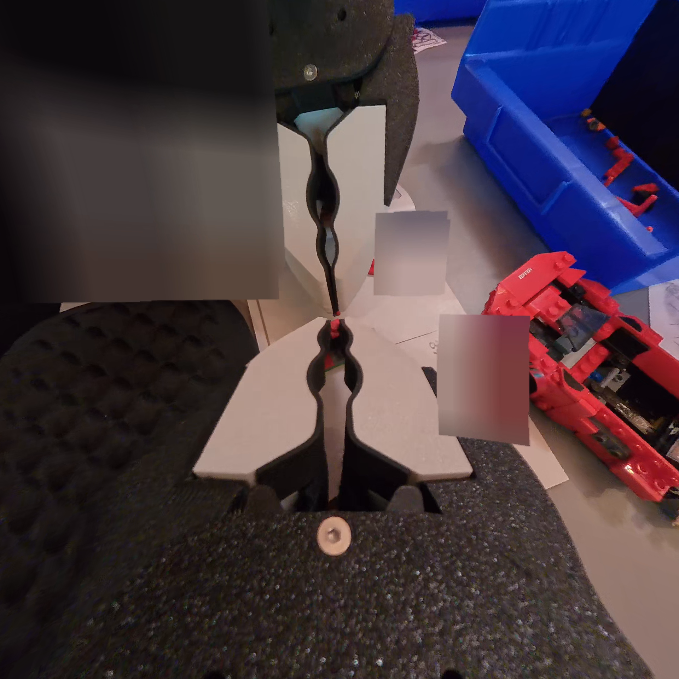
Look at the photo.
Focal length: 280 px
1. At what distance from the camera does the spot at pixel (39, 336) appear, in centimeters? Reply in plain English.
Along the camera's viewing axis, the spot at pixel (39, 336) is 14.6 centimeters out.
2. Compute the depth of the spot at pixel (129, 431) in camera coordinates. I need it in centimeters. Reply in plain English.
From the viewpoint of this photo, the spot at pixel (129, 431) is 12.7 centimeters away.
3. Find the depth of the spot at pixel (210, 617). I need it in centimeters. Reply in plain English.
As far as I can tell, the spot at pixel (210, 617) is 4.1 centimeters from the camera.
